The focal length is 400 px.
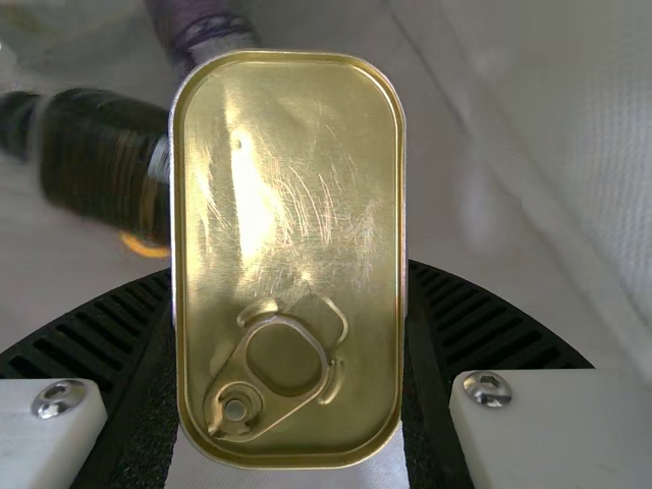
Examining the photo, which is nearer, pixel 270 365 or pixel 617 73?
pixel 270 365

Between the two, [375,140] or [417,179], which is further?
[417,179]

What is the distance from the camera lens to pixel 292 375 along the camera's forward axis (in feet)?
0.293

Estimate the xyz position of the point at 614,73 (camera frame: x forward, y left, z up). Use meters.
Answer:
(0.232, -0.168, 0.099)

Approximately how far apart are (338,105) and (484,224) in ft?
0.494

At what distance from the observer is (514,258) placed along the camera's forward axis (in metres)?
0.204

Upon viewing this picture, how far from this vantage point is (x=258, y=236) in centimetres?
8.9

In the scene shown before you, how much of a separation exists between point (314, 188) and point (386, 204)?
17mm

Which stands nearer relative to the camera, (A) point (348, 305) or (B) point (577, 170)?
(A) point (348, 305)

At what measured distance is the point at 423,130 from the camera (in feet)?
0.791

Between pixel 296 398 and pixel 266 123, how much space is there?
61 mm

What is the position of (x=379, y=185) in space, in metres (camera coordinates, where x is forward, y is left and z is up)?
(0.090, -0.012, 0.013)

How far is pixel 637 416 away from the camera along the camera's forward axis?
5.8 centimetres

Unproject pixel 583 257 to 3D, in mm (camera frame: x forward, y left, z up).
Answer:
(199, -128, -7)

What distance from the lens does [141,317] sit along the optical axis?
3.50 inches

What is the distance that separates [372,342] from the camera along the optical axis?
91 millimetres

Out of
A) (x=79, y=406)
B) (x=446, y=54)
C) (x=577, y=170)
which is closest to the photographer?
(x=79, y=406)

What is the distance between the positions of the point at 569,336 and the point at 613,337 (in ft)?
0.061

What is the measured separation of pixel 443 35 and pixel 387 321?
24.2 cm

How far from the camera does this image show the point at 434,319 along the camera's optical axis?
0.087m

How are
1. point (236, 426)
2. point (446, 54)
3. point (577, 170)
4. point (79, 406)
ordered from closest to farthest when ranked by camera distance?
point (79, 406) < point (236, 426) < point (577, 170) < point (446, 54)

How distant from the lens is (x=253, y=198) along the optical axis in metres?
0.089

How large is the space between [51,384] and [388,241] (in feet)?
0.224
